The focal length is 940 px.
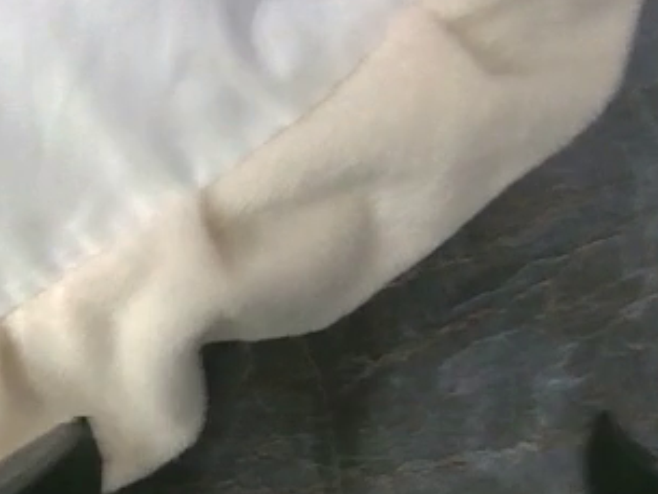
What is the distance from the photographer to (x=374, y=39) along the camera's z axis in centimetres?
16.4

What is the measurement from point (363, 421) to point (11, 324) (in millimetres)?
128

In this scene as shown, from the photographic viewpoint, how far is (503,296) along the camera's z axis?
273 mm

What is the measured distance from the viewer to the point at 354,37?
0.539ft

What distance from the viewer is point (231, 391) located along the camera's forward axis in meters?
0.298

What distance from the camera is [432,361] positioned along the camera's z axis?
10.81 inches

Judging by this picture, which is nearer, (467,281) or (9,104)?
(9,104)

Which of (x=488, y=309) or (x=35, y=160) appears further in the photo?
(x=488, y=309)

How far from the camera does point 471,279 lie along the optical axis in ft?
0.916

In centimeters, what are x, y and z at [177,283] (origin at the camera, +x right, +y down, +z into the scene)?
(-2.8, 0.7, 17.3)

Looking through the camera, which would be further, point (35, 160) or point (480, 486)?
point (480, 486)

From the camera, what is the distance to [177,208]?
0.170m

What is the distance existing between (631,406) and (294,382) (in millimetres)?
102

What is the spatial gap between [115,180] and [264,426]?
5.40 inches

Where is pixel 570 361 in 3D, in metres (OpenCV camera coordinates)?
(0.068, 0.032, 0.258)

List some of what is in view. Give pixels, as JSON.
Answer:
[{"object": "frill", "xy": [415, 182]}]

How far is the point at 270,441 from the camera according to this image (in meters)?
0.287

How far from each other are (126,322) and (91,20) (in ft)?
0.178
